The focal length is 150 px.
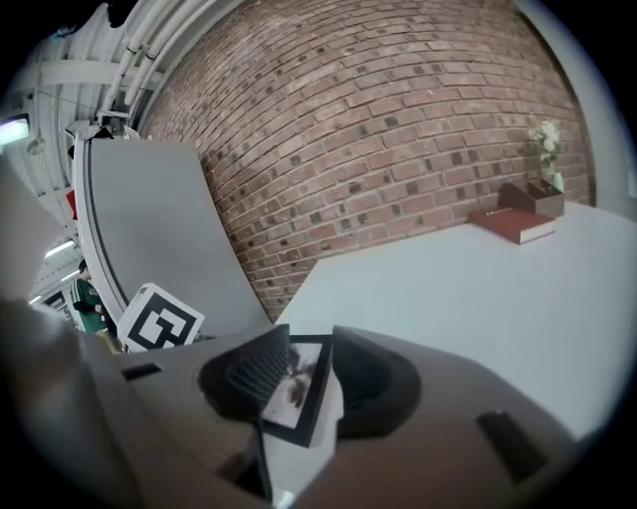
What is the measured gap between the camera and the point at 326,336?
216 millimetres

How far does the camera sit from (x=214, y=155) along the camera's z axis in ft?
1.93

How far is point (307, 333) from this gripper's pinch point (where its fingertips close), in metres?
0.17

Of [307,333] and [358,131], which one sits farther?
[358,131]

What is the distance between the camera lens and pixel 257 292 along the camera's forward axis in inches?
32.47

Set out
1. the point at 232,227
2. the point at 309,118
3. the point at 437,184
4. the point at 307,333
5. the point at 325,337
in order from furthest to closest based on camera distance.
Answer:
the point at 232,227 → the point at 309,118 → the point at 437,184 → the point at 307,333 → the point at 325,337

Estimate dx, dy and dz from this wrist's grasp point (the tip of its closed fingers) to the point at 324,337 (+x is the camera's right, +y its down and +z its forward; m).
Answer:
(0.026, 0.076, 0.108)

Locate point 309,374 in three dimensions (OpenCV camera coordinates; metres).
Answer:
(-0.004, 0.155, 0.163)

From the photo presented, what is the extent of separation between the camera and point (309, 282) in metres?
0.45

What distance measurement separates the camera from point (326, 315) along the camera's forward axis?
282 mm

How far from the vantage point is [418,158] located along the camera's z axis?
0.38 meters

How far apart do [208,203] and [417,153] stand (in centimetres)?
84.3

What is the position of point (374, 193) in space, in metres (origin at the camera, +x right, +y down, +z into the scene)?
(0.210, -0.206, 0.465)

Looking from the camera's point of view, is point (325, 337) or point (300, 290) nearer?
point (325, 337)

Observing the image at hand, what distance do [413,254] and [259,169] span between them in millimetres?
638

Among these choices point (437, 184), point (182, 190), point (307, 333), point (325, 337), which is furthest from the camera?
point (182, 190)

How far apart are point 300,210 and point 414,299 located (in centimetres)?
48.2

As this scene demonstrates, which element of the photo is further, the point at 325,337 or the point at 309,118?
the point at 309,118

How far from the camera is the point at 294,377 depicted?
6.47 inches

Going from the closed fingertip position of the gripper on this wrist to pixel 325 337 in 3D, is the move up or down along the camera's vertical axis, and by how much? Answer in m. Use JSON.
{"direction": "down", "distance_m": 0.076}

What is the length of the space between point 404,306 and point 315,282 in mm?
259

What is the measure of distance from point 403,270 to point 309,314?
0.24 metres

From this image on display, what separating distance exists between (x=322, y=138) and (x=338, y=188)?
0.19 metres

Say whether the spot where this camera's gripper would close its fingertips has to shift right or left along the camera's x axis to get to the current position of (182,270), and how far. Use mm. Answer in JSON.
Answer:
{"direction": "left", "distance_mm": 457}

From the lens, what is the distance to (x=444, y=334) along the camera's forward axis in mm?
146

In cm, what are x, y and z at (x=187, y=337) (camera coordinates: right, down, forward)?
(-11.8, 7.9, 10.7)

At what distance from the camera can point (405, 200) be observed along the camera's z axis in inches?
17.31
